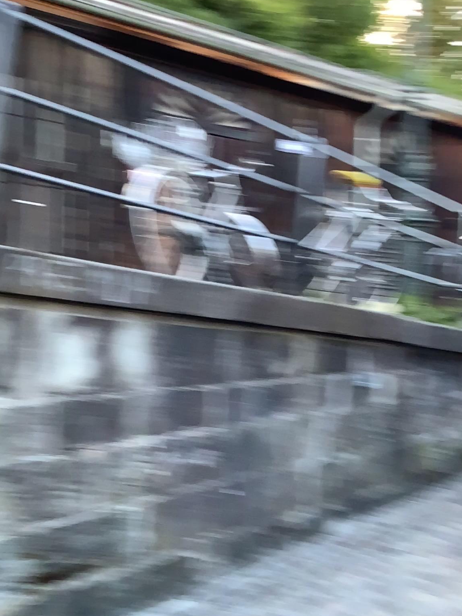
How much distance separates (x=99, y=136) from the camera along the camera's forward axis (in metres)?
2.93

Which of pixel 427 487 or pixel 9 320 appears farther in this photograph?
pixel 427 487

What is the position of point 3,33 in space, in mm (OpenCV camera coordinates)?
(-892, -1075, 2562)

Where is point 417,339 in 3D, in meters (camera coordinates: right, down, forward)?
(1.28, 0.21, 4.37)

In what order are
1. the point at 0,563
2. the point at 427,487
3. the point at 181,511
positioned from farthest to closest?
the point at 427,487 → the point at 181,511 → the point at 0,563

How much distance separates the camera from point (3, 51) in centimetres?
257

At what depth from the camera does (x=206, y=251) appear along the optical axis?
4.13 m

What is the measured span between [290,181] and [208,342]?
1192 millimetres

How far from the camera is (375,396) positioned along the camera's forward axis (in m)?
4.23

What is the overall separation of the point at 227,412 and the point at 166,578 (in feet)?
2.75

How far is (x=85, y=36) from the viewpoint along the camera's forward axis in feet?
9.47

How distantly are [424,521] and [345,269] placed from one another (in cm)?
178

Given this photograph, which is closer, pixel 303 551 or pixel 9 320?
pixel 9 320

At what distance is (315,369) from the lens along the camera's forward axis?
380cm

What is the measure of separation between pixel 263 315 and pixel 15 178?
1408mm

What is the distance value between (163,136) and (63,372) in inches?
61.5

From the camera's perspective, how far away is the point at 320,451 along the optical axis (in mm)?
3850

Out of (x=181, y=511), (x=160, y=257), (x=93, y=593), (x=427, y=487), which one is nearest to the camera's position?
(x=93, y=593)

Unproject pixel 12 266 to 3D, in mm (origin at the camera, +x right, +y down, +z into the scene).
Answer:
(-817, -154, 2434)

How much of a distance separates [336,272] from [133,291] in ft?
6.85

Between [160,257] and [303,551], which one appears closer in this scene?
[303,551]

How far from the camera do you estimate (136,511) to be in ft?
9.51

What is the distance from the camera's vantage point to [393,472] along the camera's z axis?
438 centimetres
